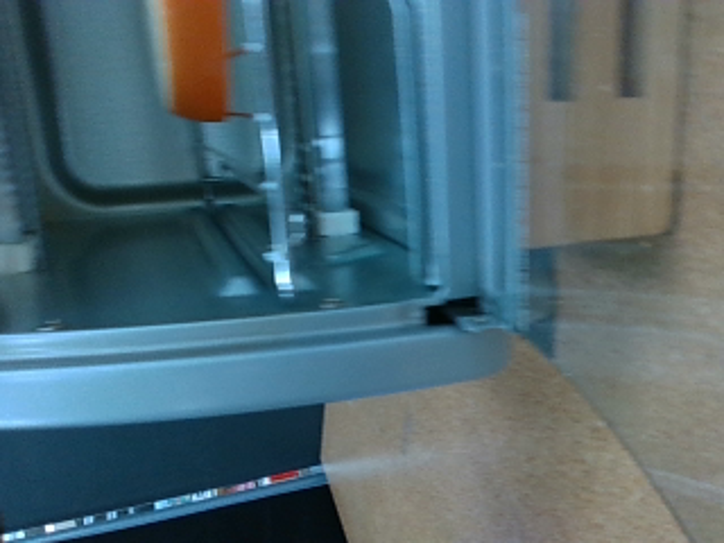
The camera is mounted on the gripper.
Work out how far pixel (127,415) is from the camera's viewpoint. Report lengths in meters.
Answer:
From where the picture was taken, pixel (127,415) is about 0.195 meters away.
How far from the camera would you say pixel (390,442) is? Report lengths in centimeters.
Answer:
From where the picture was taken, pixel (390,442) is about 57.0 centimeters away.
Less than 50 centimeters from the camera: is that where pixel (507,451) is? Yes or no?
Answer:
Yes
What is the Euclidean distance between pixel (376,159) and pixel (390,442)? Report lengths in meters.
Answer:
A string stretched from pixel (376,159) to pixel (390,442) would measure 0.335 meters.
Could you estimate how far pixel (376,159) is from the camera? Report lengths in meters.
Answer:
The range from the camera to pixel (376,159) is 0.292 meters.
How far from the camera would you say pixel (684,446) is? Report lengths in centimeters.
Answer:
The z-distance from the camera to pixel (684,446) is 24.4 centimeters.
